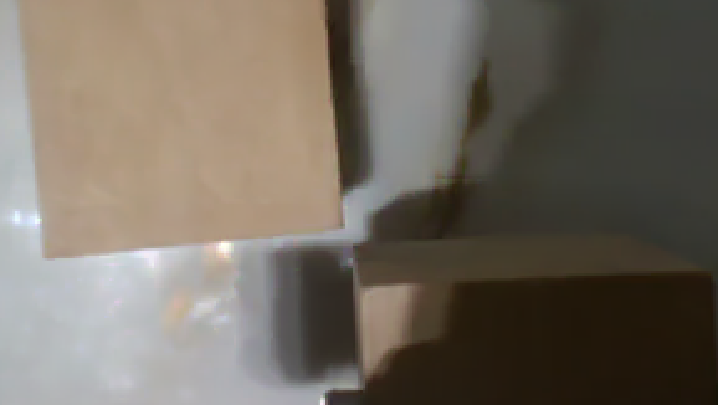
From the camera, how far is pixel (604, 361) in cm? Number only. -> 17.6
Pixel (262, 170) from pixel (604, 361), distance in cm? Number only. -> 7.4
Which is closer to the camera if you compare pixel (21, 100) and pixel (103, 160)? -> pixel (103, 160)
What distance is pixel (262, 170) from the camera at in cm? Number only. -> 21.3
Distance from camera: which is greater, pixel (453, 304) or pixel (217, 155)? -> pixel (217, 155)
Estimate the distance that separates pixel (21, 100) and pixel (341, 95). Measure in cm. Number only. -> 7.7
Taking 40 centimeters as the threshold, is pixel (341, 95) beyond it from the camera? (Y/N) -> N
Pixel (103, 160) and pixel (217, 155): distance in cm? Number only. -> 2.2
